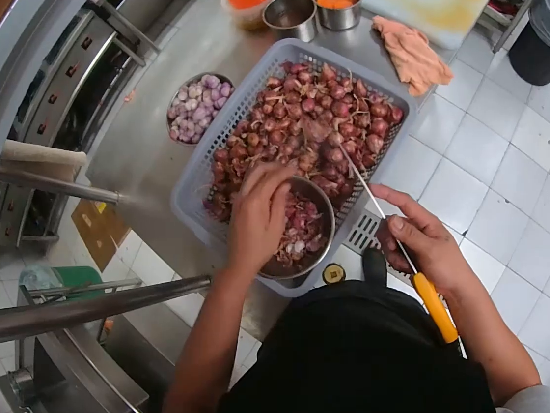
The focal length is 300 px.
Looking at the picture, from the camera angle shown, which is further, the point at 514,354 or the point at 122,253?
the point at 122,253

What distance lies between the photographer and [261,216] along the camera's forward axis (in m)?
0.381

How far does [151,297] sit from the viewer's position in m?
0.451

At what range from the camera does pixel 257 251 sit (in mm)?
387

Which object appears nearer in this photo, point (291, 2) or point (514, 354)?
point (514, 354)

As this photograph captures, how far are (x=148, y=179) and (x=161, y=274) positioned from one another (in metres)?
1.097

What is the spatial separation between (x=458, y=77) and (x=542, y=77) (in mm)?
519

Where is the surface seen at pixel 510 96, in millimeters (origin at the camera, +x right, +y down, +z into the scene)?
(1227, -626, 1173)

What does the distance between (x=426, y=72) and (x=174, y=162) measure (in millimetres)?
599

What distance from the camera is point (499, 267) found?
113.2 cm

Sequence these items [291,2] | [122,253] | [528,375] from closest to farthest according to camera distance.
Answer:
1. [528,375]
2. [291,2]
3. [122,253]

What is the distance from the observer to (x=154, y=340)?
4.491 ft

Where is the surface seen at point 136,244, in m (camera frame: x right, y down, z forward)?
(-0.828, 0.212, 1.639)

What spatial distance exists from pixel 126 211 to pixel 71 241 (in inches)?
56.60

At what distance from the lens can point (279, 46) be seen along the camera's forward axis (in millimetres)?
528

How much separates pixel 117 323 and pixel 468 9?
1.722 meters

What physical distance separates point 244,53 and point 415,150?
102.4cm

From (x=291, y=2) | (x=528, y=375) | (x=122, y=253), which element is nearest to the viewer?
(x=528, y=375)

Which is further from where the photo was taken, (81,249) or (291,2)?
(81,249)

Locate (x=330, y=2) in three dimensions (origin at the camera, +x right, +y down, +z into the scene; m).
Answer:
(0.105, -0.473, 0.574)

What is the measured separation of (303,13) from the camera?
584 mm

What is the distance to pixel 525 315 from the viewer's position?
40.98 inches

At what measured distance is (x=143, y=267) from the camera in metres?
1.616
